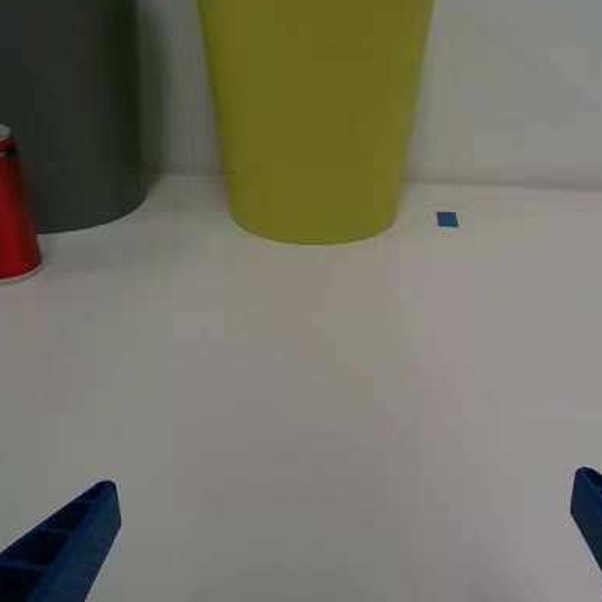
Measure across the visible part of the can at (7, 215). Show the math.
Real size ≈ 10.9 cm
Endpoints: (7, 126), (7, 280)
Size in pixels = 280 − 126 = 154 px
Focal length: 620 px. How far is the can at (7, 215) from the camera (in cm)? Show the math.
Depth = focal length × real size ÷ size in pixels = 620 × 10.9 ÷ 154 = 43.9 cm
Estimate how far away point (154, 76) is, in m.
0.630
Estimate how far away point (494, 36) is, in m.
0.595
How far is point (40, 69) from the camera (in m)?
0.460
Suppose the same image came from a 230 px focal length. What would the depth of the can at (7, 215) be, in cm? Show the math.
Depth = focal length × real size ÷ size in pixels = 230 × 10.9 ÷ 154 = 16.3 cm
